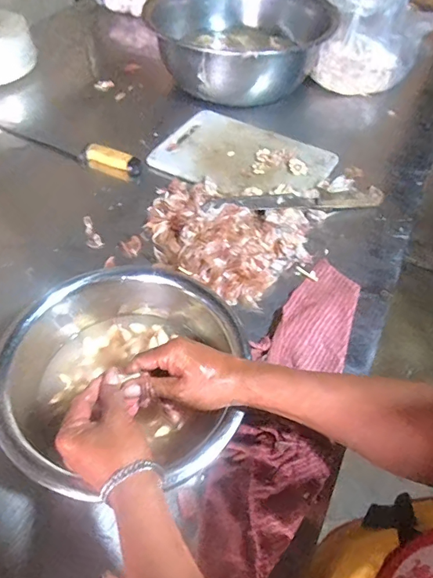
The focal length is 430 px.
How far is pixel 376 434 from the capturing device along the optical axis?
393 millimetres

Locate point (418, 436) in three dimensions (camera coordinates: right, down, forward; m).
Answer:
(0.178, 0.131, 0.380)

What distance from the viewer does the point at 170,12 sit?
101.8 cm

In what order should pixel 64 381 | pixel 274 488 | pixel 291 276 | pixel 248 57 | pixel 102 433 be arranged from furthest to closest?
pixel 248 57, pixel 291 276, pixel 64 381, pixel 274 488, pixel 102 433

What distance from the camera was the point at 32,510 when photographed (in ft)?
1.554

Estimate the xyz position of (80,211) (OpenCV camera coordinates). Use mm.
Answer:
(-253, -143, 797)

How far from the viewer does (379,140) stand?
1028mm

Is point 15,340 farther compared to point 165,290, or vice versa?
point 165,290

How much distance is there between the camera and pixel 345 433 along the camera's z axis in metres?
0.404

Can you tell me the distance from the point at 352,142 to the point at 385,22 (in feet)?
0.939

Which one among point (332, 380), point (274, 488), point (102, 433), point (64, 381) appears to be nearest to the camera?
point (102, 433)

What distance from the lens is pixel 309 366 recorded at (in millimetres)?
600

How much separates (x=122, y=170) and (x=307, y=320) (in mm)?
495

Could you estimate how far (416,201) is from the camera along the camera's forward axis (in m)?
0.870

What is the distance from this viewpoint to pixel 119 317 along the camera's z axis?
61.8cm

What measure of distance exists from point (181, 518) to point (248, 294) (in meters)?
0.336

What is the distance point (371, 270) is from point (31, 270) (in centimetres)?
57.2

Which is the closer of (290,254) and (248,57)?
(290,254)

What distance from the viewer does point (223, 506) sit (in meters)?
0.477

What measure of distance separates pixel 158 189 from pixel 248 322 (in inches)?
13.40

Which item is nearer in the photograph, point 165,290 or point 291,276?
point 165,290

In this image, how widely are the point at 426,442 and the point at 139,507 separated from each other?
25.4 centimetres

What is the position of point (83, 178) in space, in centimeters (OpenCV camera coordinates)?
(-26.9, -22.3, 86.5)
